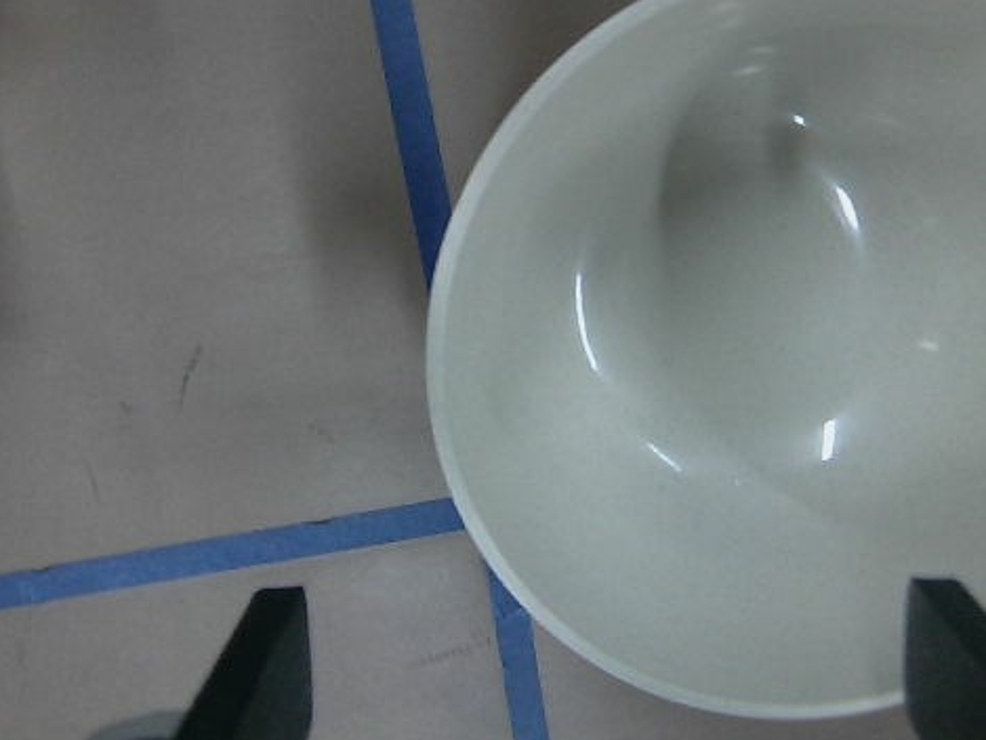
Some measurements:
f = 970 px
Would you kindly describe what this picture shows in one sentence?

A glossy, pale bowl sits on a greyish-brown surface marked with strips of blue tape, with two dark gripper fingers at the lower edge of the view.

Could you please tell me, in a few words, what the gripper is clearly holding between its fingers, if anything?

Nothing that can be seen

The bowl at pixel x=806, y=335: lateral and vertical shift needed to align the TCP?

6.0 centimeters to the right / 2.5 centimeters up

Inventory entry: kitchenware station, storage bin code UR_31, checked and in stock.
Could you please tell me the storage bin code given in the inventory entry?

UR_31

gripper pushed 6.9 centimeters where it points... still short of the bowl at pixel x=806, y=335?

Yes

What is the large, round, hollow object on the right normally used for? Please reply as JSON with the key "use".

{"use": "holding or serving food"}

